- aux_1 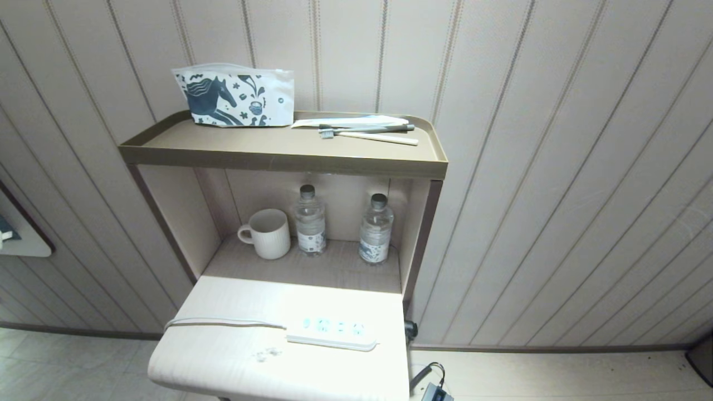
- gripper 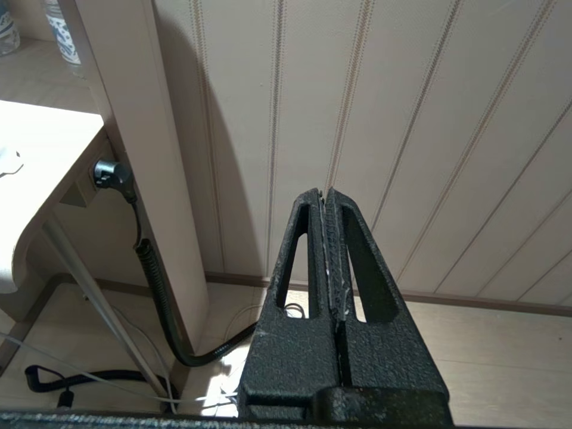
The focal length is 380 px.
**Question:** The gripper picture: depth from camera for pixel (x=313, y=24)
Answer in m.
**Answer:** Approximately 0.557 m.

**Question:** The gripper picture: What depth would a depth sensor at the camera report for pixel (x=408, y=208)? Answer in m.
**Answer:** Approximately 0.822 m.

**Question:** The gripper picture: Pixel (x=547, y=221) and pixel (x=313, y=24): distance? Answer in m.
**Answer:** Approximately 0.615 m.

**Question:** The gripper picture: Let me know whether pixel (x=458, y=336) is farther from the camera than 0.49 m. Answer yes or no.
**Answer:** Yes.

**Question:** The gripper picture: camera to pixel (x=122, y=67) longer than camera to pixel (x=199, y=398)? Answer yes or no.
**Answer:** No.

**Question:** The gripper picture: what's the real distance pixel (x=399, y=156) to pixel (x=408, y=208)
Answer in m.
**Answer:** Approximately 0.152 m.

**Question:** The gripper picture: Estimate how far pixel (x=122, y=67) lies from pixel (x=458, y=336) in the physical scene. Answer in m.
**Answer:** Approximately 1.062 m.

